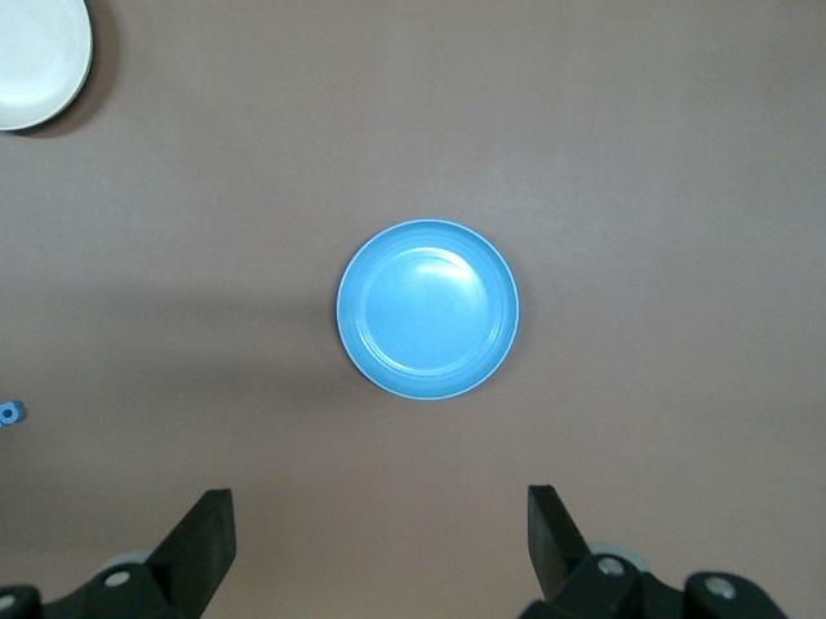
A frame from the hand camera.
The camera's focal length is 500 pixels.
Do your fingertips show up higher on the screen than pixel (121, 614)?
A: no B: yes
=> B
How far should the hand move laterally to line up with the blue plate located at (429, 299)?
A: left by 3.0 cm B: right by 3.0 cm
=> B
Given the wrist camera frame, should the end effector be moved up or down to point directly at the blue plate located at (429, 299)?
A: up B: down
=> A
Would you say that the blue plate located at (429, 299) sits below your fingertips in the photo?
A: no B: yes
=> A
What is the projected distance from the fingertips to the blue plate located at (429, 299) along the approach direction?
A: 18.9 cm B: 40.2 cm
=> B
